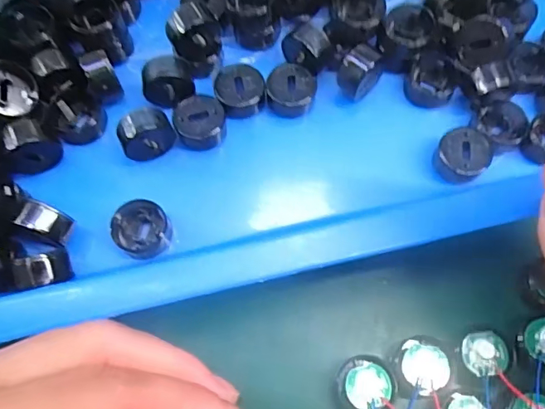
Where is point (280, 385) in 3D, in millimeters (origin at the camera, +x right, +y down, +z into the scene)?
(3, 68, 176)

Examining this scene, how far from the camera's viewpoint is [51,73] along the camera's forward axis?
0.649 ft

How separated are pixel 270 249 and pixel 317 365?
0.05 m

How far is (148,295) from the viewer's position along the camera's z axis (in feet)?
0.51

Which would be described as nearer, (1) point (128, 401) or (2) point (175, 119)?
(1) point (128, 401)

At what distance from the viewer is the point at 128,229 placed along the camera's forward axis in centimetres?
18.5

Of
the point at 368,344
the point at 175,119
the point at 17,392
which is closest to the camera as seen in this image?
the point at 17,392

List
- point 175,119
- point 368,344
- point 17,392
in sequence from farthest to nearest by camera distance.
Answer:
point 175,119
point 368,344
point 17,392

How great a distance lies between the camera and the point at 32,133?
189 millimetres

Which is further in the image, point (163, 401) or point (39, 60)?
point (39, 60)

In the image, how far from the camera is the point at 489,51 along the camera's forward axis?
19.6 centimetres

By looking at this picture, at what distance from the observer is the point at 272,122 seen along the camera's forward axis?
8.23 inches

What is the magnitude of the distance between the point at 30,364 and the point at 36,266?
0.04 meters

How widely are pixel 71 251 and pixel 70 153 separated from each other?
0.04 m

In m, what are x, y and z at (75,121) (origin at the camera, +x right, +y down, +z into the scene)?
(-0.083, -0.035, 0.204)

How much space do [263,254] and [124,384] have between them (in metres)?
0.06

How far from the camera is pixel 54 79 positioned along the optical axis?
19.9 cm

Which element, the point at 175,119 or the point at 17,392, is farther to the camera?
the point at 175,119

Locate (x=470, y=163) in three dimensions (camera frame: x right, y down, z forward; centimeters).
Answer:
(7.9, -1.6, 18.8)

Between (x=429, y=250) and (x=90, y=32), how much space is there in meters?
0.17

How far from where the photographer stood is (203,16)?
200 mm

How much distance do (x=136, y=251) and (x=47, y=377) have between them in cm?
6.4

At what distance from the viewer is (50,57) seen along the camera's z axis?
20.1 centimetres
